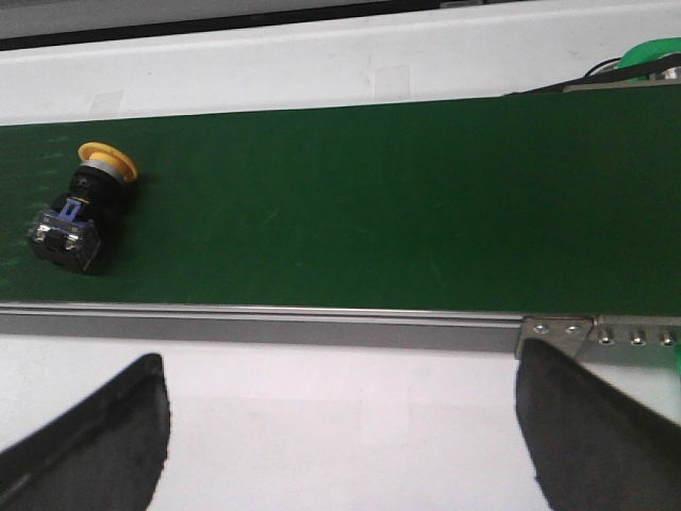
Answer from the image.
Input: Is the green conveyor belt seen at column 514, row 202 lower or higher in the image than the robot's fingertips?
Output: Higher.
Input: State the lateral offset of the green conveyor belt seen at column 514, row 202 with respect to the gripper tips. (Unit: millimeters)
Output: 98 millimeters right.
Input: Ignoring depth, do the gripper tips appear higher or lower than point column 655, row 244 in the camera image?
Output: Lower.
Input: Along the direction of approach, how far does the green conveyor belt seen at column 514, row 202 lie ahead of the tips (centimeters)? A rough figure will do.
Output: Approximately 19 centimeters.
